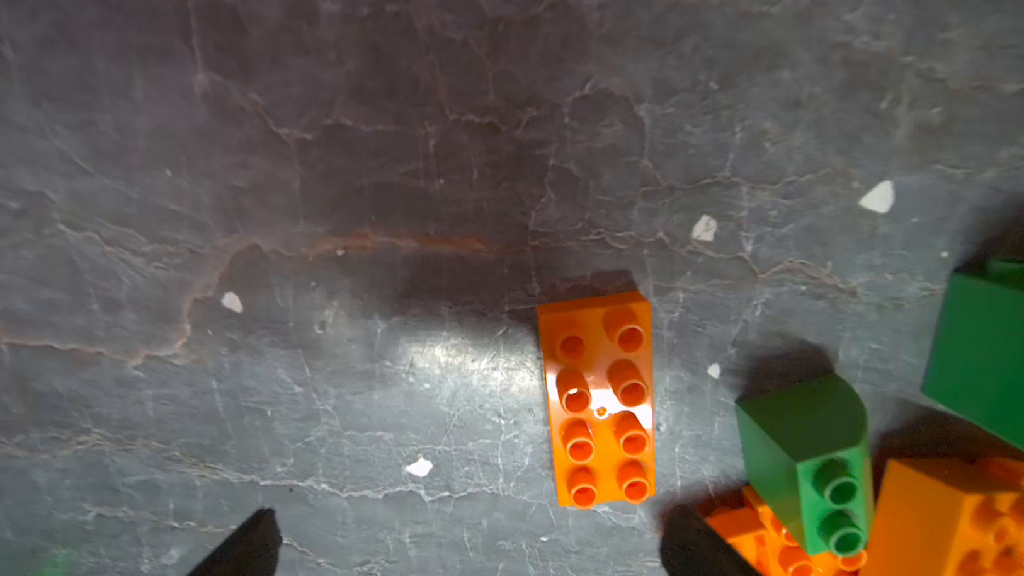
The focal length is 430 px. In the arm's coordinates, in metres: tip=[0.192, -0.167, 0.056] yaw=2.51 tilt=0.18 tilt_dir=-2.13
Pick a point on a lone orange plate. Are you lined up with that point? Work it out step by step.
Lone orange plate: pixel (599, 397)
Where the gripper would land: (468, 407)
Gap right in the picture ≈ 0.040 m
Gap up in the picture ≈ 0.010 m
Picture right, in the arm's axes = (cos(yaw), sin(yaw)) = (cos(2.51), sin(2.51)) = (-0.807, 0.590)
Picture up, in the arm's axes = (-sin(yaw), cos(yaw)) = (-0.590, -0.807)
Move = gap right · picture right + gap up · picture up = 0.040 · (-0.807, 0.590) + 0.010 · (-0.590, -0.807) = (-0.038, 0.016) m
Target = tip + move = (0.192, -0.167) + (-0.038, 0.016) = (0.154, -0.151) m
Length of the move = √((-0.038)² + 0.016²) = 0.041 m
Lined up (within 0.02 m)? 0.041 ≥ 0.02, so no
